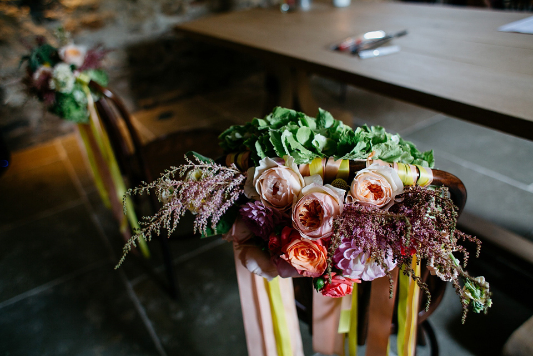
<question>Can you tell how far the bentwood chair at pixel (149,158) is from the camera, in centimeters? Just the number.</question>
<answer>112.2</answer>
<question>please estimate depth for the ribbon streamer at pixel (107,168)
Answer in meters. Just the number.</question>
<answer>1.097</answer>
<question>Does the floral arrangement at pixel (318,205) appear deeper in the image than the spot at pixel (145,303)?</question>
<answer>no</answer>
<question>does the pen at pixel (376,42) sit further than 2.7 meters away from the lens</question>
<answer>no</answer>
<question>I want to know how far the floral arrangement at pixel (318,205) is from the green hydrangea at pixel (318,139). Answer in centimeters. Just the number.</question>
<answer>9.7</answer>
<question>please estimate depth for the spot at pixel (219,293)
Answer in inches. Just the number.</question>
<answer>43.7</answer>
